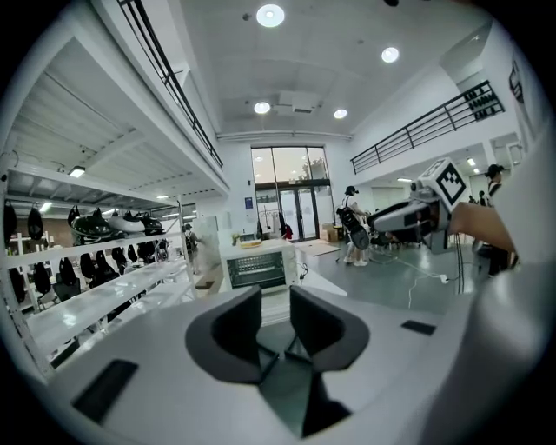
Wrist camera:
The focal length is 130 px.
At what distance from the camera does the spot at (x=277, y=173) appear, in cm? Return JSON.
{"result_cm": 529.4}
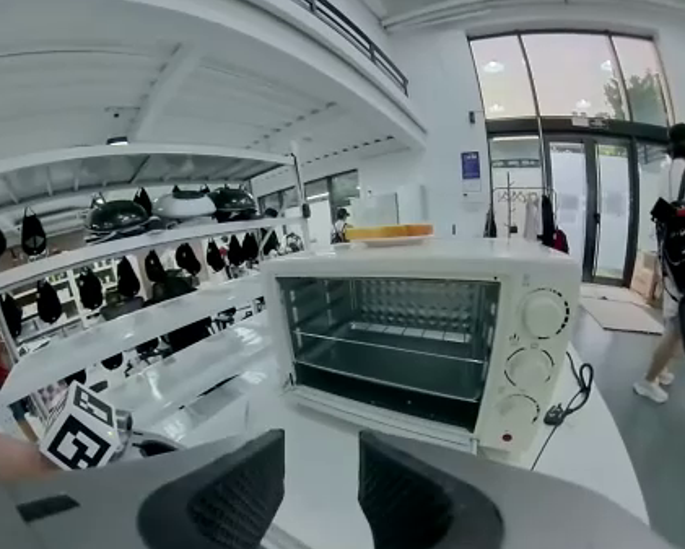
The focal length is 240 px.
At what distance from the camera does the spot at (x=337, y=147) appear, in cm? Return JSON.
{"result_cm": 447.0}
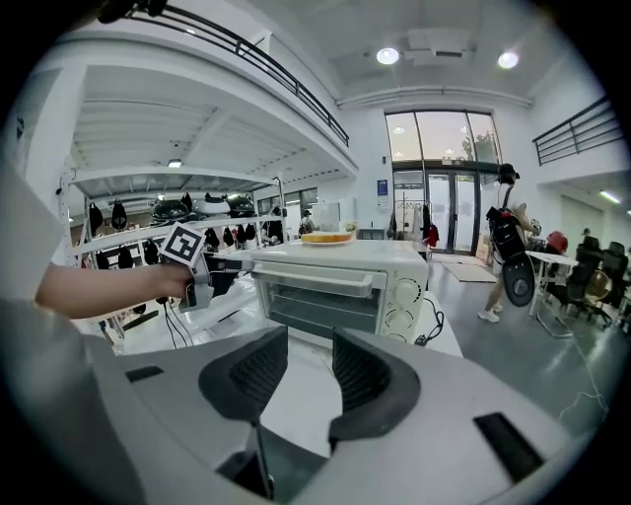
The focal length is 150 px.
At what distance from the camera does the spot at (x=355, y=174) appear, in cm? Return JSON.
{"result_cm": 388.2}
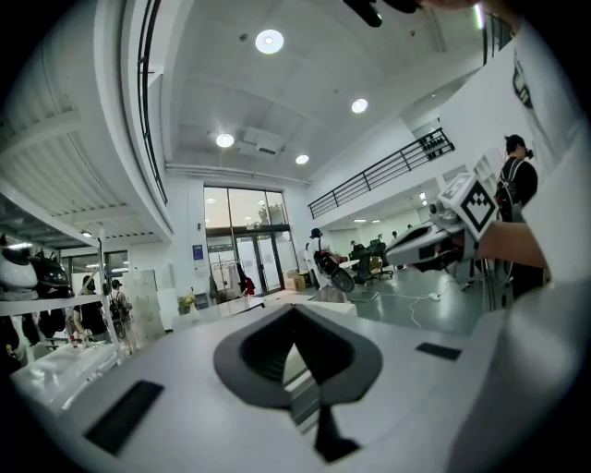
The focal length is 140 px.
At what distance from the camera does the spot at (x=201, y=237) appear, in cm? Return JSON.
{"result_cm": 378.3}
